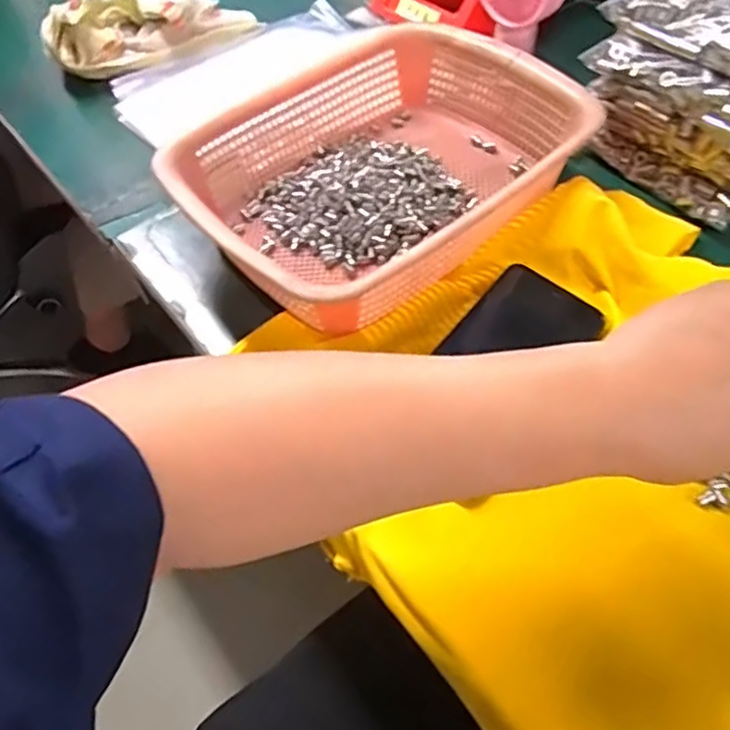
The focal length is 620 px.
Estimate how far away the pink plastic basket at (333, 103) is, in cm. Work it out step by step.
Opposite edges: (229, 260), (535, 57)
Physical size ≈ 28.5 cm
Size in pixels = √((535 - 229)² + (260 - 57)²) = 367 px
Depth = focal length × physical size / size in pixels = 620 × 28.5 / 367 = 48.1 cm
